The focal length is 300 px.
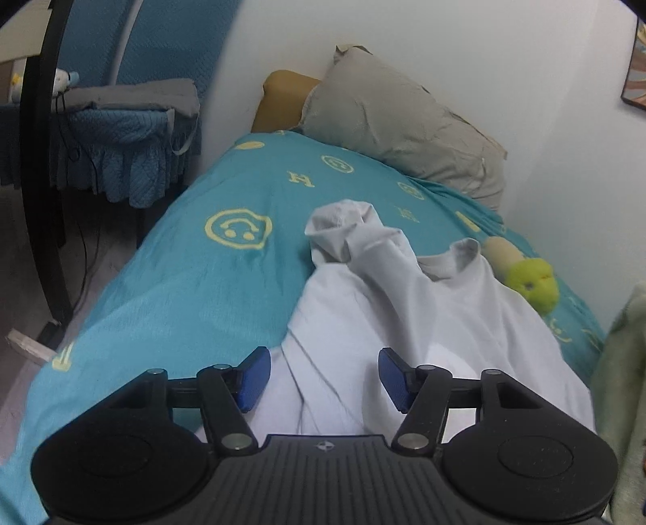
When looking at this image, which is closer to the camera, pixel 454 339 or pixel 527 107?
pixel 454 339

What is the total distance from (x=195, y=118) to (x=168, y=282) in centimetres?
63.2

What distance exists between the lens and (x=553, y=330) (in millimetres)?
453

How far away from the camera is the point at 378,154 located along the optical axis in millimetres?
783

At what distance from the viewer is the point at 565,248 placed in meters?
0.864

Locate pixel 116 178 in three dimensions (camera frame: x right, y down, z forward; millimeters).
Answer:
(-499, -246, 559)

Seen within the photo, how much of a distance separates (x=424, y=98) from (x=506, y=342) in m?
0.794

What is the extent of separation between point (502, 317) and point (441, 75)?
944mm

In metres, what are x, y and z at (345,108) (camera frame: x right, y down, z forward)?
(0.054, -0.474, 0.729)

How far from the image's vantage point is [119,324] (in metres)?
0.169

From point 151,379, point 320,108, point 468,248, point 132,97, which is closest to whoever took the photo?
point 151,379

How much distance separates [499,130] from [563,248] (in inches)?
20.54

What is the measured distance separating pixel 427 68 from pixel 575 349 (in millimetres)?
957

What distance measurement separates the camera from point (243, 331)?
0.202m

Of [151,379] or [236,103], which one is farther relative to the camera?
[236,103]

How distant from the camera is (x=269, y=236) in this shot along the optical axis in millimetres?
309

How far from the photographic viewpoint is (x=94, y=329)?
0.530 feet

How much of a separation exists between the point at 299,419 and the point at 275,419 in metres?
0.013

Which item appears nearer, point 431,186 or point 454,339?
point 454,339

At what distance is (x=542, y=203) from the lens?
0.996m

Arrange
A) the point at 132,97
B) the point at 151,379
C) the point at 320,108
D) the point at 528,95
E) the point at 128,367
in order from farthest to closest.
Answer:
1. the point at 528,95
2. the point at 320,108
3. the point at 132,97
4. the point at 128,367
5. the point at 151,379

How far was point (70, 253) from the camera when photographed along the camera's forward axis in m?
0.593

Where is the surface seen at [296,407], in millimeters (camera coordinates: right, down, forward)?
(-16, 69, 155)
